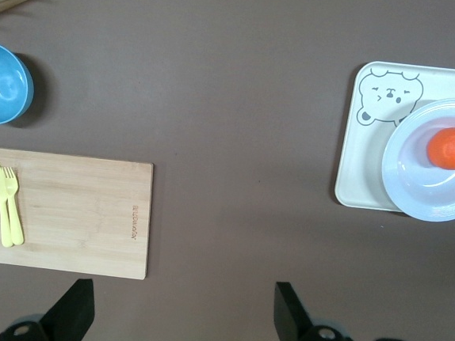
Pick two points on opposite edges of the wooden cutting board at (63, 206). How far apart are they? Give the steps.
Real size ≈ 23.6 cm
Opposite edges: (57, 269), (69, 155)
Size in the image = √((69 − 57)² + (269 − 155)²) = 115 px
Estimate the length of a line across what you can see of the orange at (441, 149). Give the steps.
Real size ≈ 6.7 cm
Opposite edges: (441, 130), (441, 167)
Size in the image = 167 − 130 = 37 px
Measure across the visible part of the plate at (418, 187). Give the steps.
Real size ≈ 20.6 cm
Opposite edges: (418, 108), (418, 218)
Size in the image = 218 − 108 = 110 px
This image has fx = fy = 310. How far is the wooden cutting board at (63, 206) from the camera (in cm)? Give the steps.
Distance from the camera = focal length × real size / size in the image = 310 × 23.6 / 115 = 63.6 cm
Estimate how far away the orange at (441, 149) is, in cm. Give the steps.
Distance from the camera = focal length × real size / size in the image = 310 × 6.7 / 37 = 56.1 cm
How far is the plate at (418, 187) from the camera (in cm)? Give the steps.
Distance from the camera = focal length × real size / size in the image = 310 × 20.6 / 110 = 58.1 cm
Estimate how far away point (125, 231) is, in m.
0.603
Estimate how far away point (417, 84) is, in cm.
55.1
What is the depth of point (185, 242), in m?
0.617
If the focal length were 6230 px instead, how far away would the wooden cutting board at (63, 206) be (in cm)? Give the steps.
Distance from the camera = focal length × real size / size in the image = 6230 × 23.6 / 115 = 1278.5 cm
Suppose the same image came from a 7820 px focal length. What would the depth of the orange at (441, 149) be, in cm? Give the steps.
Distance from the camera = focal length × real size / size in the image = 7820 × 6.7 / 37 = 1416.1 cm
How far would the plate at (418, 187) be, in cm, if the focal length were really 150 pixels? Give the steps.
Distance from the camera = focal length × real size / size in the image = 150 × 20.6 / 110 = 28.1 cm
